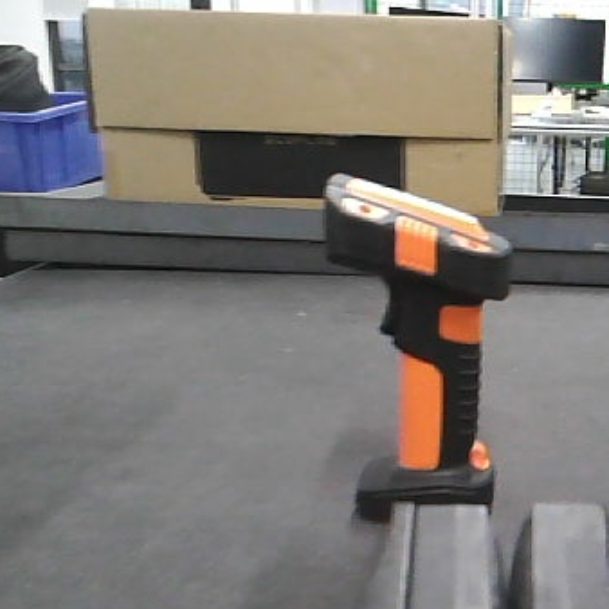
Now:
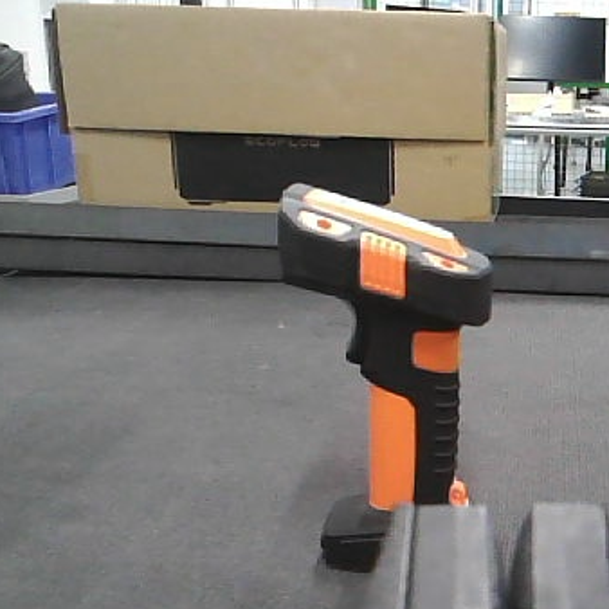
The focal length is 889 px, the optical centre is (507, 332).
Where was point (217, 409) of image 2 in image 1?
[248, 387]
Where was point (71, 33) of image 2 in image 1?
[100, 37]
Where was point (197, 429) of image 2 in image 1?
[231, 404]
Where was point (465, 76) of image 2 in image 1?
[474, 77]
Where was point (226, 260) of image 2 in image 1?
[245, 253]
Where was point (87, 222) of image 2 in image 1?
[113, 217]
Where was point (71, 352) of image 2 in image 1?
[106, 337]
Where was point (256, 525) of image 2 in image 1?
[294, 485]
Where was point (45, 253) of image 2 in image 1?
[72, 246]
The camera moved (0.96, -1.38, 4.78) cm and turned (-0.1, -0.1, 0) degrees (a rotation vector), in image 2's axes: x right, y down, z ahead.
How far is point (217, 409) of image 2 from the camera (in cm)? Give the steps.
Match in image 1: (248, 387)
Lens distortion: small
With the camera's turn undone = (248, 387) rotated by (0.1, 0.1, 0) degrees = (250, 385)
Shift in x = 250 - 217 = 33 px
Pixels from centre = 250 - 507 = -257 px
Depth = (focal length * move right - pixels from centre * move ahead) / shift = (889 * 0.96 - (-257) * 4.78) / 33 = (853.44 - (-1228.46)) / 33 = 2081.9 / 33 = 63.1 cm
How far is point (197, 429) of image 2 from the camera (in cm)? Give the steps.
Match in image 1: (231, 404)
Lens distortion: small
With the camera's turn undone = (231, 404) rotated by (0.1, 0.1, 0) degrees = (233, 402)
Shift in x = 233 - 197 = 36 px
Pixels from centre = 233 - 507 = -274 px
Depth = (focal length * move right - pixels from centre * move ahead) / shift = (889 * 0.96 - (-274) * 4.78) / 36 = (853.44 - (-1309.72)) / 36 = 2163.16 / 36 = 60.1 cm
